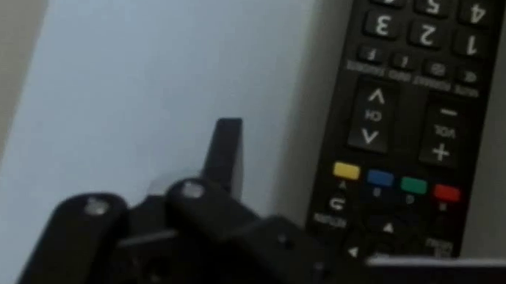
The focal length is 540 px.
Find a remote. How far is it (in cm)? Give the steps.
Location: (393, 180)
Edge pixels: (350, 19), (496, 46)
Span in the image = sqrt((496 - 350)^2 + (46 - 19)^2) = 148 px
Real span: about 4.7 cm
Depth = focal length * real span / span in the image = 540 * 4.7 / 148 = 17.1 cm
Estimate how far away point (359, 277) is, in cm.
8.3
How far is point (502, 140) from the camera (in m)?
0.199
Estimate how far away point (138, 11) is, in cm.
19.5
